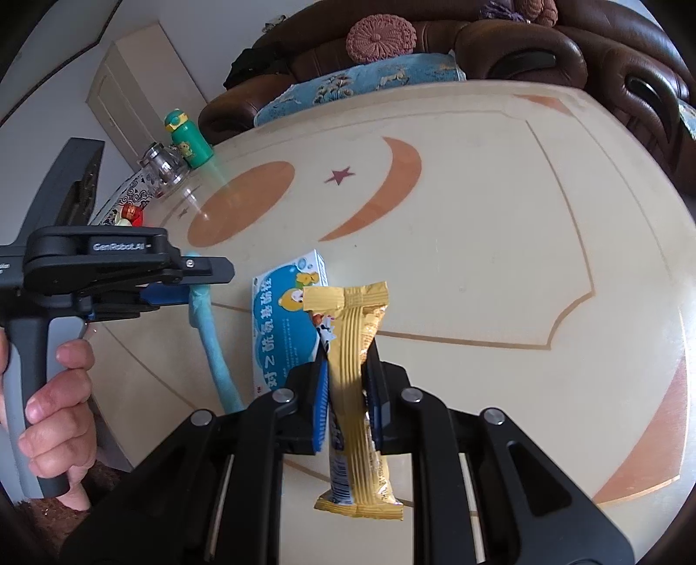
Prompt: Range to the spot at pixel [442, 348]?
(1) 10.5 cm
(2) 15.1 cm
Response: 2

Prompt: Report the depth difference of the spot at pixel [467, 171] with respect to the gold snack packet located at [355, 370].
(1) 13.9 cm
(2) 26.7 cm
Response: 1

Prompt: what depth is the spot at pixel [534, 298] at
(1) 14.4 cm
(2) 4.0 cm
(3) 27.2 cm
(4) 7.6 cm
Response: 1

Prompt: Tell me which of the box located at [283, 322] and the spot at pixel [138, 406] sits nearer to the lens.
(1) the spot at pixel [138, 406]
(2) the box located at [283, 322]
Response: 2

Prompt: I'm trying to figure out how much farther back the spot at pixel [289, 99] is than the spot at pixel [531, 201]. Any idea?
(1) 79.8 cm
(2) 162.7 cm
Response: 1

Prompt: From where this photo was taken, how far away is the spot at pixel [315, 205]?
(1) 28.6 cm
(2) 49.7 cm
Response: 1

